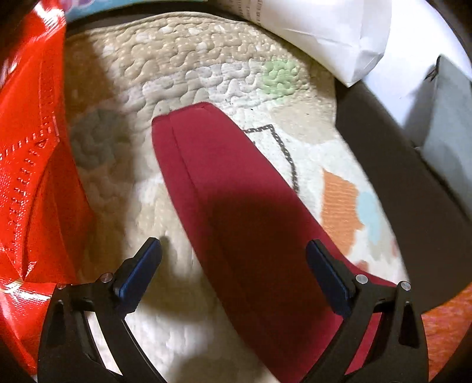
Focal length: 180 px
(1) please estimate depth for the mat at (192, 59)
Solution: roughly 6.1 inches
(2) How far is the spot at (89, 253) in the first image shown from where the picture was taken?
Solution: roughly 4.1 inches
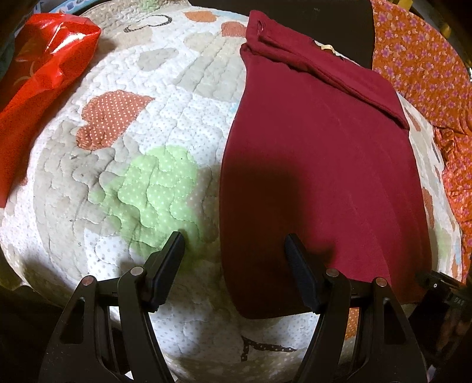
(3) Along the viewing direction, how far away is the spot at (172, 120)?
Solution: roughly 6.3 inches
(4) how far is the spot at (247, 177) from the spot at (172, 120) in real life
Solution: roughly 3.6 inches
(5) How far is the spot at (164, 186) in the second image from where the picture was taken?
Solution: roughly 5.3 inches
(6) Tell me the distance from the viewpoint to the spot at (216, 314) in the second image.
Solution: roughly 4.2 inches
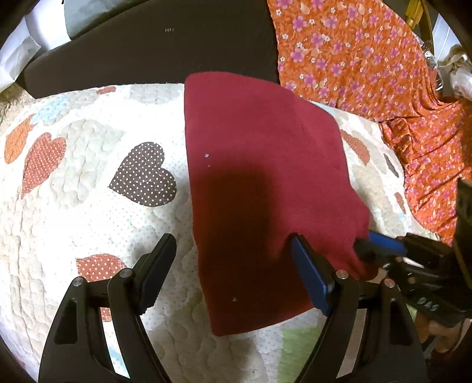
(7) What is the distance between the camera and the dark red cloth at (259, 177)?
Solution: roughly 5.6 inches
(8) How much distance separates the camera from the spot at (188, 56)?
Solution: roughly 10.1 inches
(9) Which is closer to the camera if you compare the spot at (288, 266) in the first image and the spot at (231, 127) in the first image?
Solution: the spot at (288, 266) in the first image
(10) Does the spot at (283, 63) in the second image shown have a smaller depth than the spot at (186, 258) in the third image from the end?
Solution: no
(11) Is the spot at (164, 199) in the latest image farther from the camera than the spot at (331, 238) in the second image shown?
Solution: yes
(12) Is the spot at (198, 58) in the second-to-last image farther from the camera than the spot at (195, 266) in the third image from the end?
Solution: yes
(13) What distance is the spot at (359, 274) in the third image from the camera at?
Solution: roughly 5.0 inches
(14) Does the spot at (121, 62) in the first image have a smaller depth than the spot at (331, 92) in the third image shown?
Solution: yes
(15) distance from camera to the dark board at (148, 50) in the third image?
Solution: roughly 8.8 inches
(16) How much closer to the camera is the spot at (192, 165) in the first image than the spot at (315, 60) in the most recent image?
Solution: 5.6 inches
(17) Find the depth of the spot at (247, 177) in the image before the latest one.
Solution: roughly 5.5 inches
